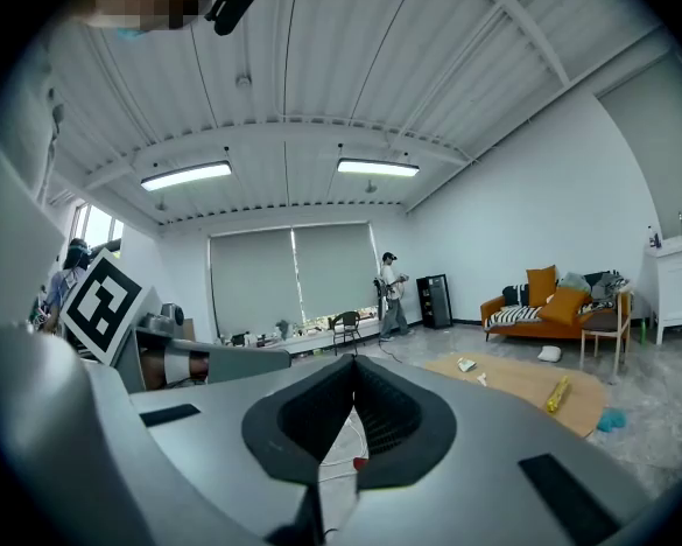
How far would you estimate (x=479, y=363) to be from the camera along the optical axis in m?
0.811

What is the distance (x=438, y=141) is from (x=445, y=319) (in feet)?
10.088

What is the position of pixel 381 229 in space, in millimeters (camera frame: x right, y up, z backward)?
(930, 1007, -3881)

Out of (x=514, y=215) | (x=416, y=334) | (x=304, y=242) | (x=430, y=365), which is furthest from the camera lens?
(x=304, y=242)

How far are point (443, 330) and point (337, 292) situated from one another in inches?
86.70

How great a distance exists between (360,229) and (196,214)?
345.8 centimetres

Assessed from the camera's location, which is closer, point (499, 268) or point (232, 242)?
point (499, 268)

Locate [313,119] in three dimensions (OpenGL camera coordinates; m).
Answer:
(-0.340, 1.691, -1.569)

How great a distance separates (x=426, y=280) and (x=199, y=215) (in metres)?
4.696

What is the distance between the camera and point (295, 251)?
3.546 metres

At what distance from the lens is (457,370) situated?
83.9cm

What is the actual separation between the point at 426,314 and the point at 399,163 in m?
2.847

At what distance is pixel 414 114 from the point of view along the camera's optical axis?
1.456 meters

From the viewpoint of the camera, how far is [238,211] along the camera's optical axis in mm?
3180

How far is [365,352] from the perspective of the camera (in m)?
2.733

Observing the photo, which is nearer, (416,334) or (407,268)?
(416,334)

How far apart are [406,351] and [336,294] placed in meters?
1.749

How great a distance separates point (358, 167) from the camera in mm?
1968

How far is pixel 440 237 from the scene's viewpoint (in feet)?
10.477

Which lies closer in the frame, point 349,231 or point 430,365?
point 430,365

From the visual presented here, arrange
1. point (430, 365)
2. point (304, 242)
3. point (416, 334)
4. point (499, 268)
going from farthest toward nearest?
point (304, 242), point (416, 334), point (499, 268), point (430, 365)

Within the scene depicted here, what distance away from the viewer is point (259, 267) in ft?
10.931

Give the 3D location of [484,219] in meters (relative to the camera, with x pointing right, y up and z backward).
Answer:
(2.260, 0.846, -2.205)
